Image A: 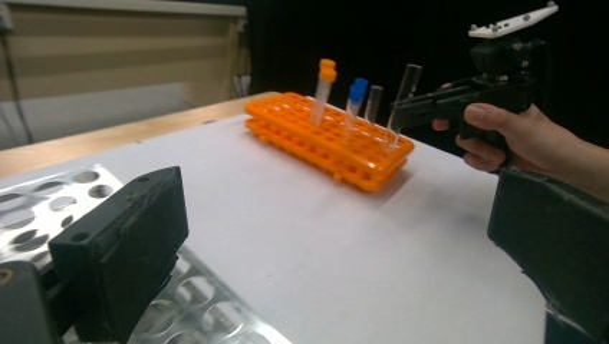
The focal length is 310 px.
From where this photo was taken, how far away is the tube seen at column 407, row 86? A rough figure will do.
It's about 370 mm away.
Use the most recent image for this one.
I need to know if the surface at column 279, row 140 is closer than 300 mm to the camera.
no
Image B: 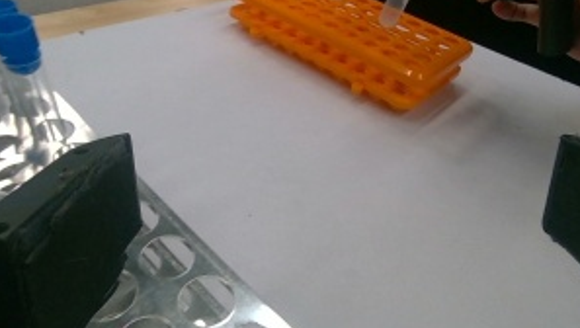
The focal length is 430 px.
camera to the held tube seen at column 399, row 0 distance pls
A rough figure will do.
Looks like 357 mm.
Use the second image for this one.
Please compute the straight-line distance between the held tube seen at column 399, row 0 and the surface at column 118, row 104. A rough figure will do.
Approximately 251 mm.
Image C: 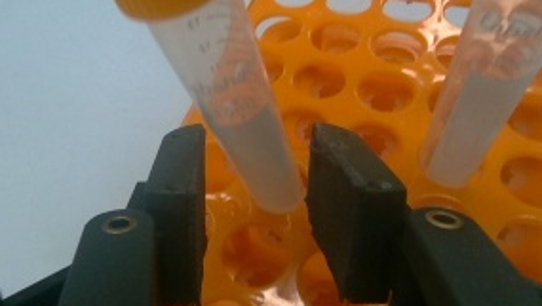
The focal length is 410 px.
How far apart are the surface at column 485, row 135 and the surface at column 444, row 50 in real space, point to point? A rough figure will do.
About 59 mm.
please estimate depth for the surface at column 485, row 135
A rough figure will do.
Its depth is about 106 mm.
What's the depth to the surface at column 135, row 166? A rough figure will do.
Approximately 189 mm.
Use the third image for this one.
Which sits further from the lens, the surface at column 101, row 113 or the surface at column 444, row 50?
Farther: the surface at column 101, row 113
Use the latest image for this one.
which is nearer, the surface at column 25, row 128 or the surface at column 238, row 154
The surface at column 238, row 154 is closest.
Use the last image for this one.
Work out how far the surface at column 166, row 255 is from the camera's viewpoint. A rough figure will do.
Depth: 71 mm.
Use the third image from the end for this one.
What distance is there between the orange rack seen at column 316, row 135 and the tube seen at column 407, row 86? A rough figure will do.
roughly 132 mm
